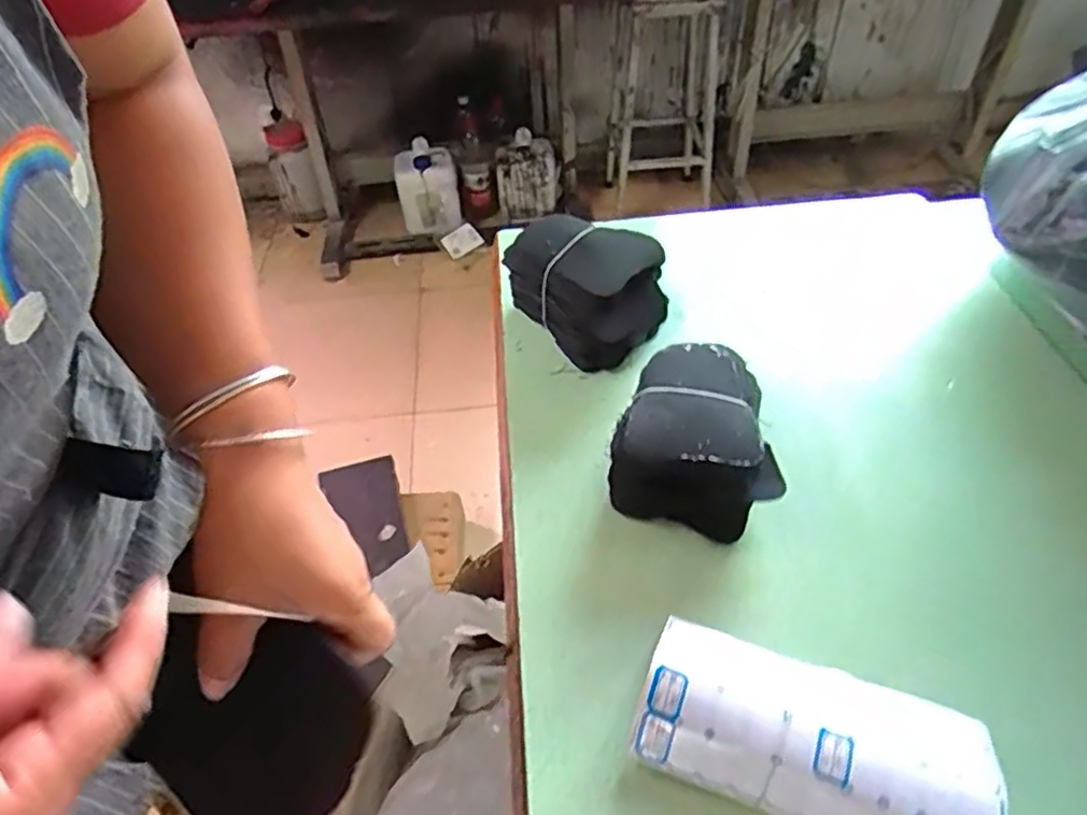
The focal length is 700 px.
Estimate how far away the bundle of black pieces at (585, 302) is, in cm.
68.7
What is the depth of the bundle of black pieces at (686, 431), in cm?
56.9
